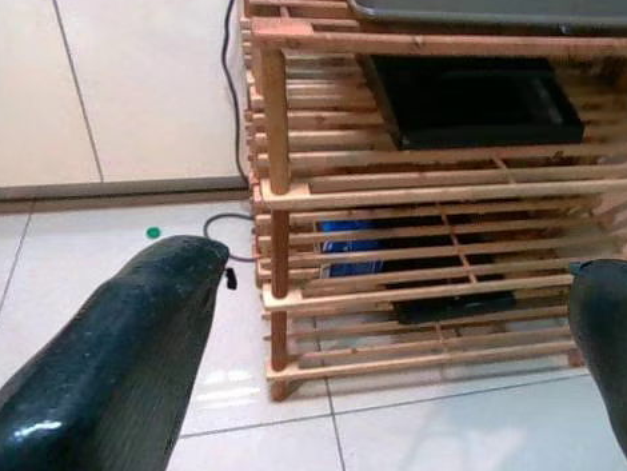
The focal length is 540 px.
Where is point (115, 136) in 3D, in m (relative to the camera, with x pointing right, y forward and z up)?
(-0.397, 1.108, 0.199)

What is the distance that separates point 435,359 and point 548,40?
57.4 cm

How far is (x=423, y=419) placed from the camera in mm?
864

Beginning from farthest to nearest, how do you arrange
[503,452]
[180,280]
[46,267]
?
[46,267] → [503,452] → [180,280]

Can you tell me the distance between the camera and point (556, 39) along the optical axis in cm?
51.4

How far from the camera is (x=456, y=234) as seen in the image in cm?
84.1

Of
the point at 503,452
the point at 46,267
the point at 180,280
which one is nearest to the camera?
the point at 180,280

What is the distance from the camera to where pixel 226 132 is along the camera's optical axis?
112.7 cm

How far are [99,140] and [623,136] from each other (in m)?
0.954

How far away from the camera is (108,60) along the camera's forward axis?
99.2 cm

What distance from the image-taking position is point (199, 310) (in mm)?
89

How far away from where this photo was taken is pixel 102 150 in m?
1.128

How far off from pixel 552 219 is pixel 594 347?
822 millimetres

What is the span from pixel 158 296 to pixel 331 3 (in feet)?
1.628

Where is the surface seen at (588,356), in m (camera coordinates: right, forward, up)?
(0.049, 0.094, -0.022)

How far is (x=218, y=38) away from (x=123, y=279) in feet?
3.216

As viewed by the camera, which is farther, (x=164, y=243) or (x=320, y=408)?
(x=320, y=408)

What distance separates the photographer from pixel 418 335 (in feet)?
3.068

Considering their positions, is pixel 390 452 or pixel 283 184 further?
pixel 390 452

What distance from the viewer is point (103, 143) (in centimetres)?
111.8

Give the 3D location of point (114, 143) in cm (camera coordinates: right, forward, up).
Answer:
(-40.4, 112.1, 18.8)

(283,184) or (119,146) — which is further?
(119,146)

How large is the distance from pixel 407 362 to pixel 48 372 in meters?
0.886
